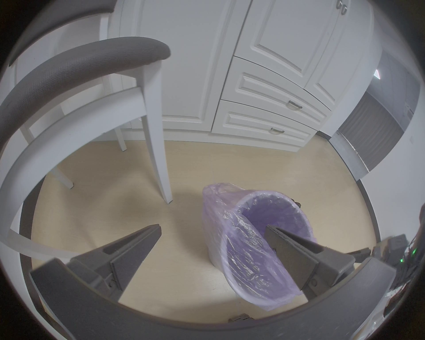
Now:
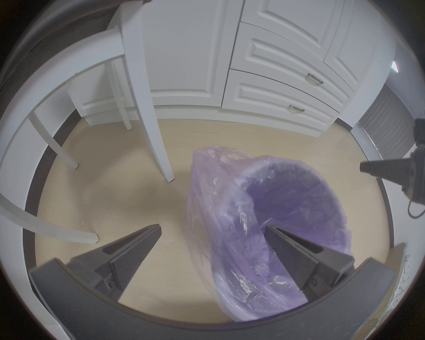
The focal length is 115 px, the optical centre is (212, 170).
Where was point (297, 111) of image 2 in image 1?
[277, 133]
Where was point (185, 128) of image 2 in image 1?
[178, 151]
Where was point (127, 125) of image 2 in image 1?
[122, 145]
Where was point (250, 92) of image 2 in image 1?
[237, 119]
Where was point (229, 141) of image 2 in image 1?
[218, 163]
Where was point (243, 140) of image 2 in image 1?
[230, 161]
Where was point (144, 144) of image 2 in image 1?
[141, 166]
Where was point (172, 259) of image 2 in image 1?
[177, 270]
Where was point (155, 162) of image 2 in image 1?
[152, 184]
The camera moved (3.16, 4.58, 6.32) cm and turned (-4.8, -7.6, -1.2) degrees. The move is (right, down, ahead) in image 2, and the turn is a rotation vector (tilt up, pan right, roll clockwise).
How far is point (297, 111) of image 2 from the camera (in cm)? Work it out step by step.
Same point in image 1: (277, 133)
Lens distortion: too large to triangulate
Depth by eye ~ 49.4 cm
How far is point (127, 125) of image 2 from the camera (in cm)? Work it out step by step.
Same point in image 1: (122, 145)
Lens distortion: too large to triangulate
Depth by eye ~ 44.7 cm
